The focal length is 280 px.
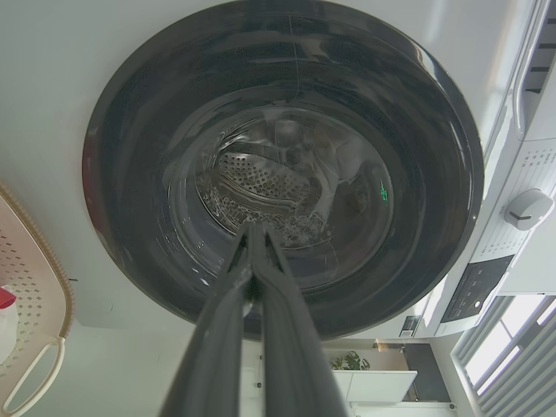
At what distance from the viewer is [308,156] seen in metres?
0.376

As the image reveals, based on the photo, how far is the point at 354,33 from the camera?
26.2 centimetres

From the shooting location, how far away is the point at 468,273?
476 millimetres

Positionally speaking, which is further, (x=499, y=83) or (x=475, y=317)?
(x=475, y=317)

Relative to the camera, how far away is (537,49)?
0.933ft

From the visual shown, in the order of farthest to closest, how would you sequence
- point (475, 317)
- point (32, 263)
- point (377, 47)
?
point (475, 317) → point (32, 263) → point (377, 47)

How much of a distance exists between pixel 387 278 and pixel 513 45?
0.293 meters

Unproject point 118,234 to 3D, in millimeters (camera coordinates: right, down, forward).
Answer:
(-218, 35, 371)

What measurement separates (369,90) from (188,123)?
7.73 inches

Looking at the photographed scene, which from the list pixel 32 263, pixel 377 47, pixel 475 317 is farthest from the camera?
pixel 475 317

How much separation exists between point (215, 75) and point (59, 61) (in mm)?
178

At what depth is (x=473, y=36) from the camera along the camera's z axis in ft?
0.897

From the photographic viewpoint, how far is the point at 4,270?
0.358 metres

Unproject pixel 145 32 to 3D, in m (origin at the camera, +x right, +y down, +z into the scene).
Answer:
(-0.131, -0.176, 0.274)

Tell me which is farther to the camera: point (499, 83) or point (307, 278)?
point (307, 278)

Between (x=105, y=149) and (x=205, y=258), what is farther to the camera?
(x=205, y=258)

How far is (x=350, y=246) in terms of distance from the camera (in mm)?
428

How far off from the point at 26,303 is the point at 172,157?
0.320 metres

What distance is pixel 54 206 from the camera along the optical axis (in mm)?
391

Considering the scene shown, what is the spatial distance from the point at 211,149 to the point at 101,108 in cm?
13.2

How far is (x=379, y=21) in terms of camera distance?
0.262 meters

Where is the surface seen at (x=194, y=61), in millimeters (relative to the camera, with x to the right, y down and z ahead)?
(-82, -144, 276)

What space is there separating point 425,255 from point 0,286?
0.588 meters
